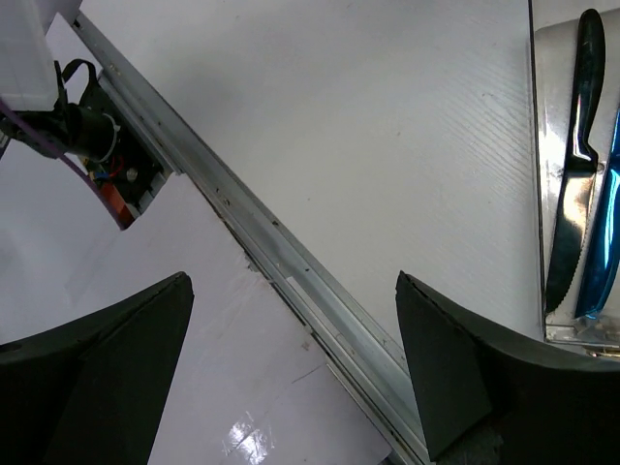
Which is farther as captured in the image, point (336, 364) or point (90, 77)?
point (90, 77)

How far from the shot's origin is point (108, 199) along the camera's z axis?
1.692ft

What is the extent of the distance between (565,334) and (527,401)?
24.9 cm

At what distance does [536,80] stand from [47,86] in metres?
0.433

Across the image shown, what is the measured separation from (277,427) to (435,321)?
309 mm

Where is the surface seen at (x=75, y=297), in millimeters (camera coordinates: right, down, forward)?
(-338, 86, 540)

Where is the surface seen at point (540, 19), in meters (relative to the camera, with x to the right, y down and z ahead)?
(0.174, -0.166, 0.285)

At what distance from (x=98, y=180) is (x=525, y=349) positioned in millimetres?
572

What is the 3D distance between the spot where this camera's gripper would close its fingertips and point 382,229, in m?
0.196

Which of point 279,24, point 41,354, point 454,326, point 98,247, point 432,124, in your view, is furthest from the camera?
point 98,247

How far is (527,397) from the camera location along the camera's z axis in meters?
0.061

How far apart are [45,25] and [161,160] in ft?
1.322

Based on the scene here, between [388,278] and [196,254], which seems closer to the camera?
[388,278]

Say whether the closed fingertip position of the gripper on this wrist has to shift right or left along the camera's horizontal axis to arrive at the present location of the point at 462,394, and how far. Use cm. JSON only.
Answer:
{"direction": "right", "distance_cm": 4.1}

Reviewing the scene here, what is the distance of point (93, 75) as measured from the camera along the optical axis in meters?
0.543

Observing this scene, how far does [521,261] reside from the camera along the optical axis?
0.278 metres

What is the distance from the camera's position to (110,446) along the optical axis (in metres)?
0.088

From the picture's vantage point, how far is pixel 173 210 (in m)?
0.455

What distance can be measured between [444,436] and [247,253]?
1.055 feet

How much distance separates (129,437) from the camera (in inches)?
3.81

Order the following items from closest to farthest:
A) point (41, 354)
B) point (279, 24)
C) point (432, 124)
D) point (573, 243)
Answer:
point (41, 354) → point (573, 243) → point (432, 124) → point (279, 24)

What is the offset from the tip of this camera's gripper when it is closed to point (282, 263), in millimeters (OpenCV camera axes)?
(-22, 8, 232)

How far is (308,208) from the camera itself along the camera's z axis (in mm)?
369

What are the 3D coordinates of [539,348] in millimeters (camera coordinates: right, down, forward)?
(48, 23, 78)

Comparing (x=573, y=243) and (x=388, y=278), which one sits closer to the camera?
(x=573, y=243)

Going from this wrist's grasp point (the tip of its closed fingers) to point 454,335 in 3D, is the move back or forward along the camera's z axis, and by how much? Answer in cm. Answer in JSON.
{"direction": "back", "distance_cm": 5.9}

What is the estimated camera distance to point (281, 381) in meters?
0.363
